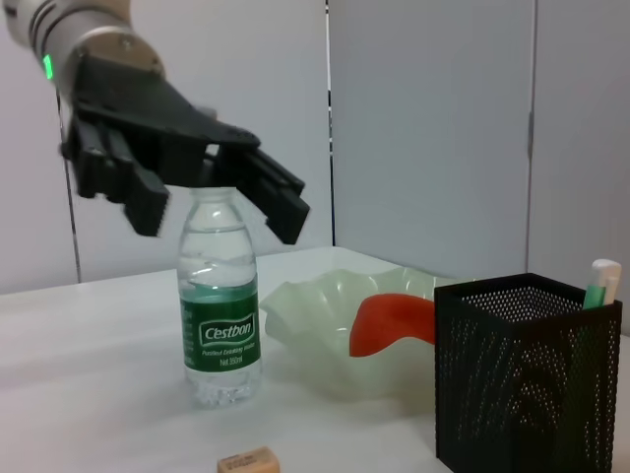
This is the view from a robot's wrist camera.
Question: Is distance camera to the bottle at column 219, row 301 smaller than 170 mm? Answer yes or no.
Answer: no

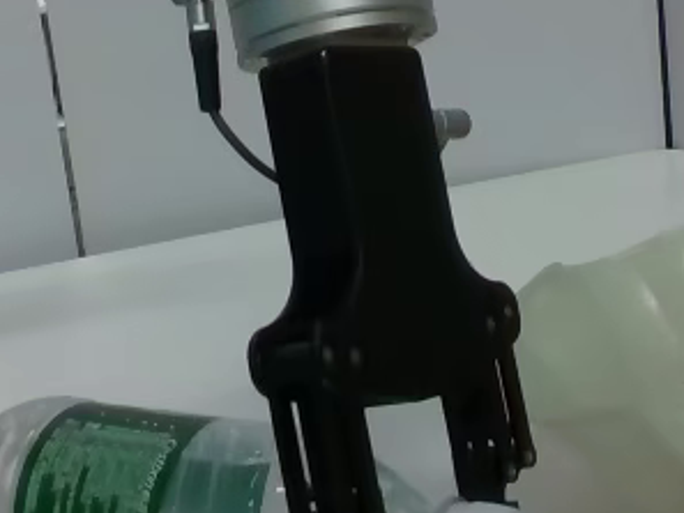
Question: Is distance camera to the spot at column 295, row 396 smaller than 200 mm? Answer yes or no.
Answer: no

